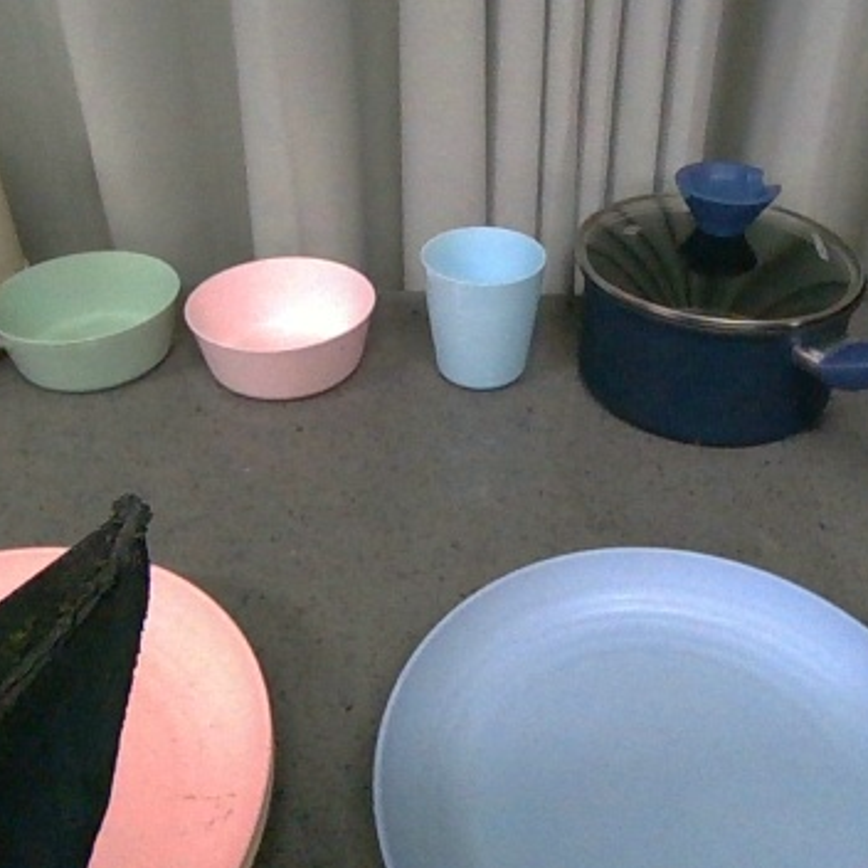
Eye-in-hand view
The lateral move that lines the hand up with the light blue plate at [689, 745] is 3.2 inches to the right.
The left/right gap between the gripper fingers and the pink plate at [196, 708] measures 4.6 inches to the left.
